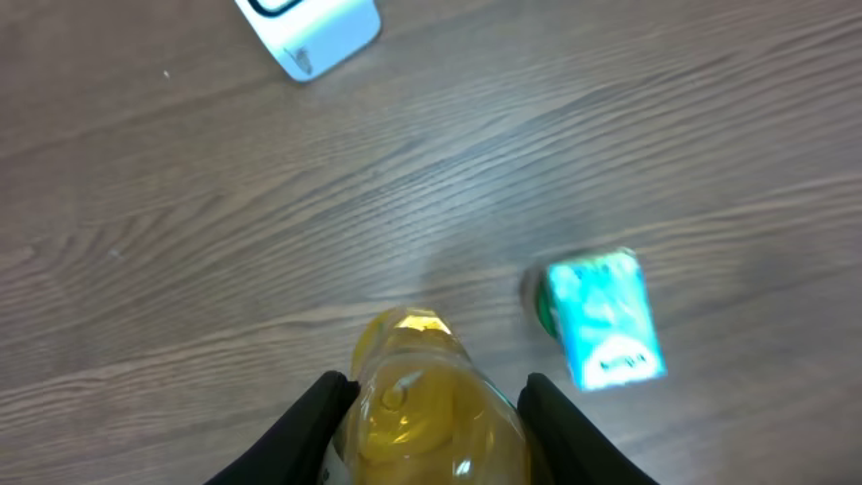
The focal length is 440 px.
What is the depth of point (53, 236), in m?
0.395
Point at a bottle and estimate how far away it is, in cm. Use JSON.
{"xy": [428, 431], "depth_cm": 7.5}
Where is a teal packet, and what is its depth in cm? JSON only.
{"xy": [594, 284], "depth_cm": 25.5}
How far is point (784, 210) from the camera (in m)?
0.354
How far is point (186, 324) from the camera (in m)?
0.385
